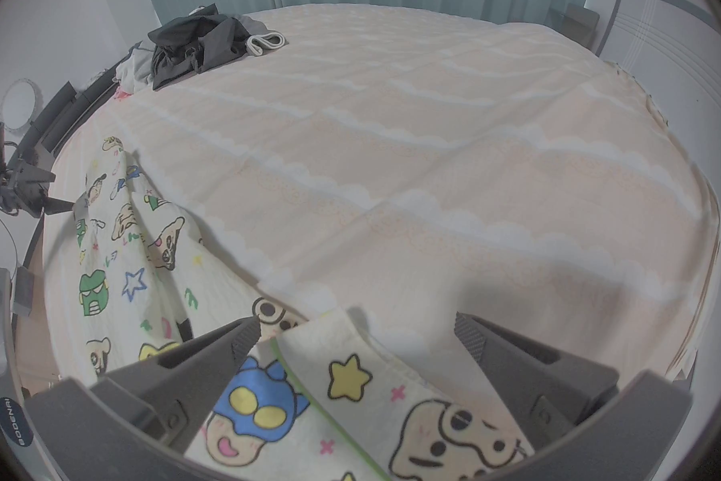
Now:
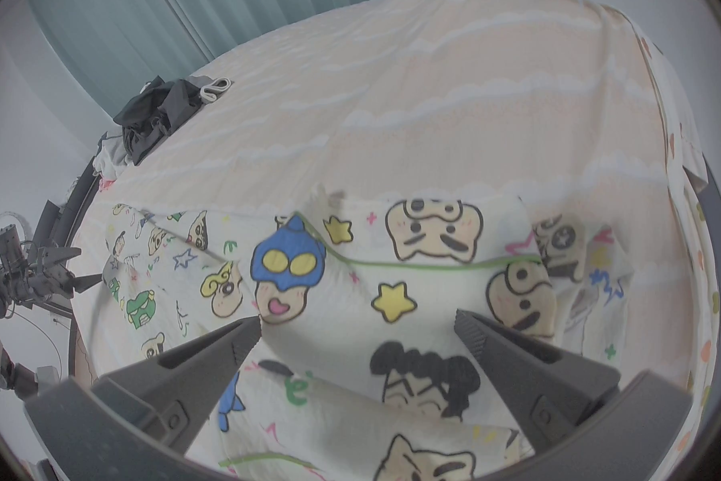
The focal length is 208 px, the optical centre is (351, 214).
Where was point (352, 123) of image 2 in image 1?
[408, 203]
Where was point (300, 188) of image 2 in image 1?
[309, 260]
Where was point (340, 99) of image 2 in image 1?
[402, 143]
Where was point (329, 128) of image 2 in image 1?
[375, 183]
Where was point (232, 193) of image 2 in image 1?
[227, 203]
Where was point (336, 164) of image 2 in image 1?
[366, 254]
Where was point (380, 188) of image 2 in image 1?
[407, 325]
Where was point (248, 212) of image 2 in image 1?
[236, 247]
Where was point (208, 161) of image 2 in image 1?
[218, 134]
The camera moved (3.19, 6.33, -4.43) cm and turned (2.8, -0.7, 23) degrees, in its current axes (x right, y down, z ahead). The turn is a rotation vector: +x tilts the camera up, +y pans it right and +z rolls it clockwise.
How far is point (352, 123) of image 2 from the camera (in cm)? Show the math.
In image 1: (408, 203)
Lens distortion: small
Corrected for the turn = (408, 203) rotated by (-2.8, 0.7, -23) degrees = (404, 191)
Disparity in y = 191 − 123 = 68 px
Pixels from centre = 191 − 214 = -23 px
Depth = (focal length × move down − pixels from centre × move ahead) ÷ disparity = (208 × 6.33 − (-23) × (-4.43)) ÷ 68 = (1316.64 − 101.89) ÷ 68 = 1214.75 ÷ 68 = 17.9 cm
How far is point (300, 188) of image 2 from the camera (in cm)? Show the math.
In image 1: (309, 260)
Lens distortion: small
Corrected for the turn = (309, 260) rotated by (-2.8, 0.7, -23) degrees = (335, 283)
Disparity in y = 283 − 188 = 95 px
Pixels from centre = 283 − 214 = 69 px
Depth = (focal length × move down − pixels from centre × move ahead) ÷ disparity = (208 × 6.33 − 69 × (-4.43)) ÷ 95 = (1316.64 − (-305.67)) ÷ 95 = 1622.31 ÷ 95 = 17.1 cm
